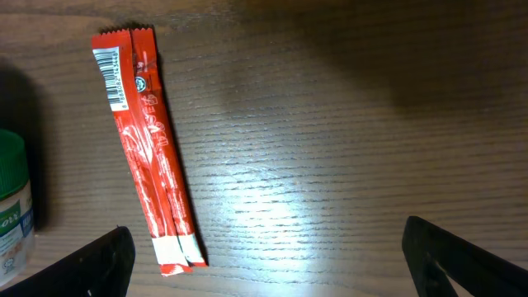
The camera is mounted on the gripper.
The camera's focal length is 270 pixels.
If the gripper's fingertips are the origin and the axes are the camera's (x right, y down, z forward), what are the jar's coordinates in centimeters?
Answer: (-14.6, 1.7, 6.4)
